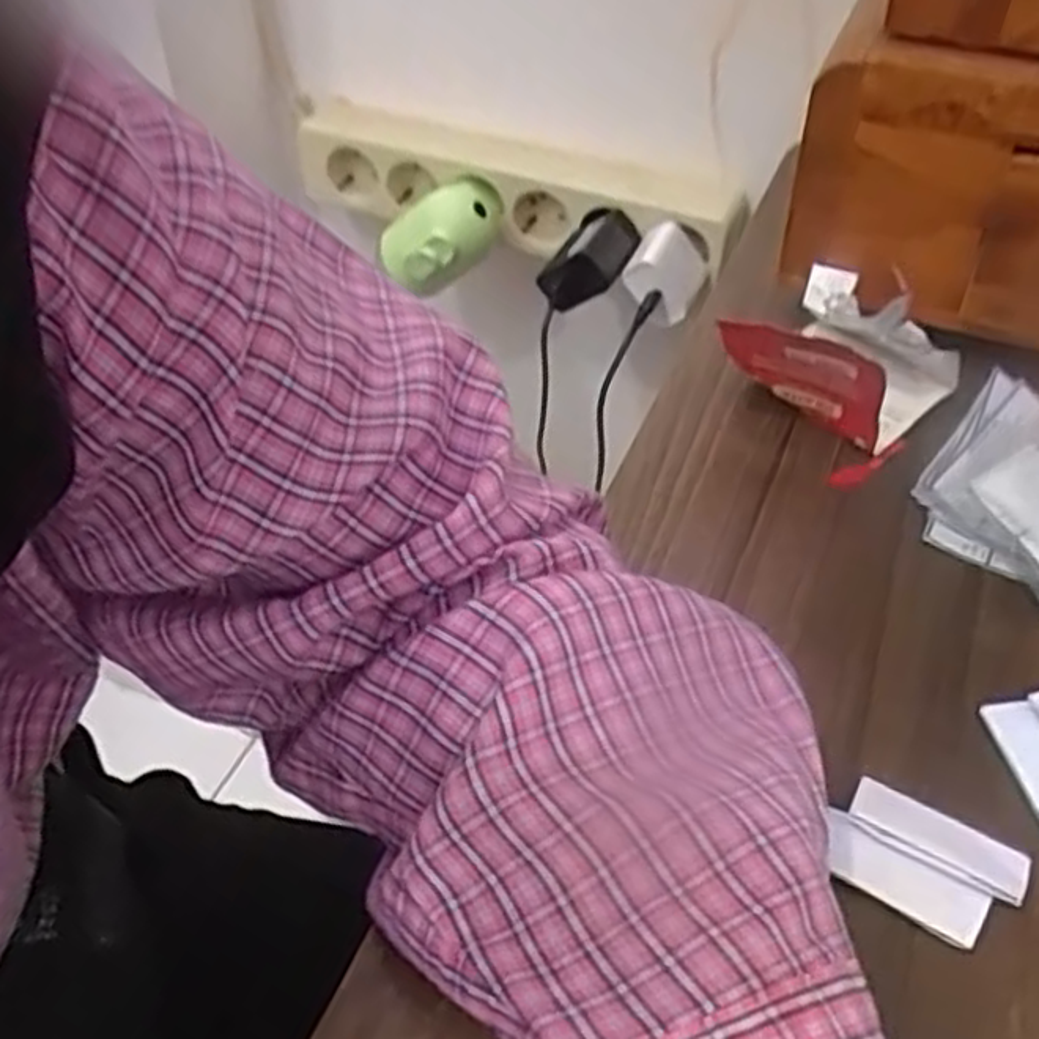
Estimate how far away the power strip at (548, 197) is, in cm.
66.9
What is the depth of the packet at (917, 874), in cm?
27.6
